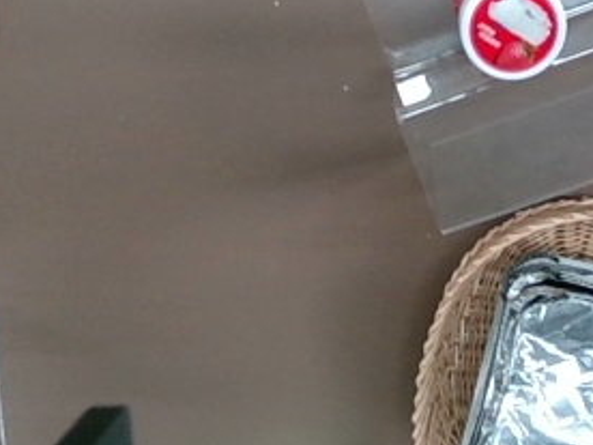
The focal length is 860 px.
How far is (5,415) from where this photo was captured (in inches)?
29.06

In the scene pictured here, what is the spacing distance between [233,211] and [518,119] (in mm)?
245

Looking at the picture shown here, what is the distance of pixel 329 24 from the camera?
1.912 feet

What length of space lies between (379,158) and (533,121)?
0.163 meters

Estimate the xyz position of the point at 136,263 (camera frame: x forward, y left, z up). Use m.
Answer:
(0.673, 0.117, -0.029)

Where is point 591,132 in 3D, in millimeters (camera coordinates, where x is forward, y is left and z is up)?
(472, -169, 51)

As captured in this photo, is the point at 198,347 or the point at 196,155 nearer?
the point at 196,155

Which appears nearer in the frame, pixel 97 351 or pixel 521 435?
pixel 521 435

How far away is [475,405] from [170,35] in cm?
33.2

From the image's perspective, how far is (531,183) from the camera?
0.492 meters

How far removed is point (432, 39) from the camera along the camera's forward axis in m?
0.569

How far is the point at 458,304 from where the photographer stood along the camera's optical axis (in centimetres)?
62.6

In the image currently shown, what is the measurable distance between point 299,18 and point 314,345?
0.257m

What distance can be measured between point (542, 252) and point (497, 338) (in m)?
0.078

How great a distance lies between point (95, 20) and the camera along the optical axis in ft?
1.961

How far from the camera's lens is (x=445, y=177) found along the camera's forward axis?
0.491m

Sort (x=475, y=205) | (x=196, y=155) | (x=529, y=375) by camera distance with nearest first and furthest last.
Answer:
(x=475, y=205), (x=529, y=375), (x=196, y=155)

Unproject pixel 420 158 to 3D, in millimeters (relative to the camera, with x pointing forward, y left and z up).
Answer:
(507, -73, 38)

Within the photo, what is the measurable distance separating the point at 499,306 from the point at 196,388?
0.850 feet

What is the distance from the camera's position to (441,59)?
0.571 metres

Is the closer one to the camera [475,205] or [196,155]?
[475,205]

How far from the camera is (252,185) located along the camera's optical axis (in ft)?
2.091

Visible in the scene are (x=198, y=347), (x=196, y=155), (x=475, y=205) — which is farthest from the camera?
(x=198, y=347)
